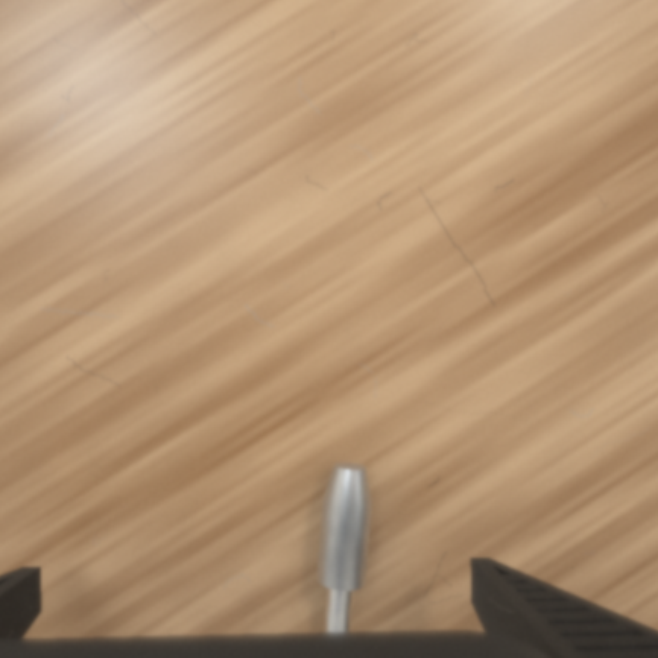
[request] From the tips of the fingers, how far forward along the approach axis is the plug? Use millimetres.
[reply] 5
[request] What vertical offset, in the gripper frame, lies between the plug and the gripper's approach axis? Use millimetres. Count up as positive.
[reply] +6
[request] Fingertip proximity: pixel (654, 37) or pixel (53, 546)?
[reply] pixel (53, 546)
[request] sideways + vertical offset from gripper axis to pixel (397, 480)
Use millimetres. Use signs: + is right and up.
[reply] [+28, +15]
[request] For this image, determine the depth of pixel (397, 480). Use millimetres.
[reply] 133
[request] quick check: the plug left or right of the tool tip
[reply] right
